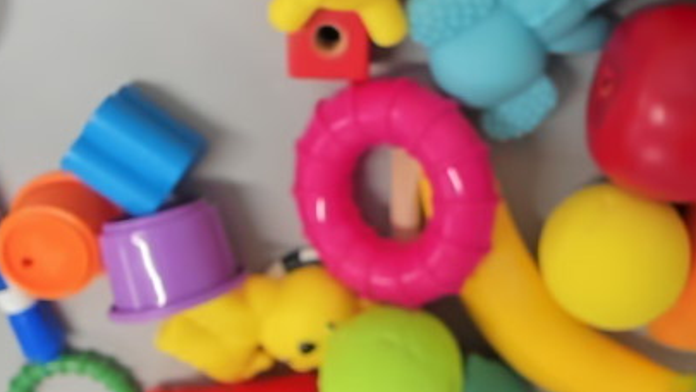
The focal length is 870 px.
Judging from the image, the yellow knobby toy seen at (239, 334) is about 88 millimetres long.
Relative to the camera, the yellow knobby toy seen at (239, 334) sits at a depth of 377 millimetres.
